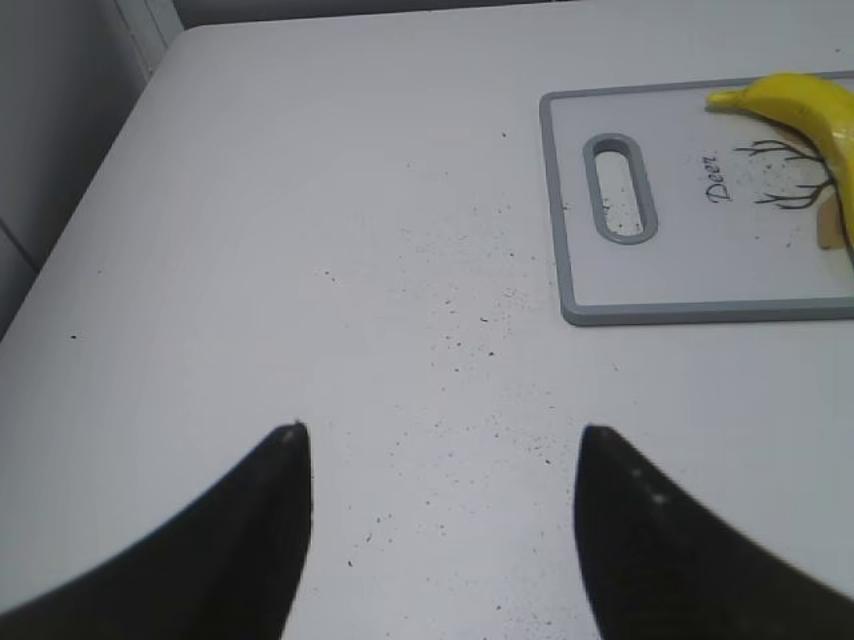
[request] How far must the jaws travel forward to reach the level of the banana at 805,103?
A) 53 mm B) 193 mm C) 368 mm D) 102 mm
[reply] C
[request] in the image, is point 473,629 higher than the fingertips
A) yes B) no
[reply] B
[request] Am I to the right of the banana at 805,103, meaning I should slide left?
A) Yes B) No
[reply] B
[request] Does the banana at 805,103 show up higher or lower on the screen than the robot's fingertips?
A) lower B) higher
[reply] B
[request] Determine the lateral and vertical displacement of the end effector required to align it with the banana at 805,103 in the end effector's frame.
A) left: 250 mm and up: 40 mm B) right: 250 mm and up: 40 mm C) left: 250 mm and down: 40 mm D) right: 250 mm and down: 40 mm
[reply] B
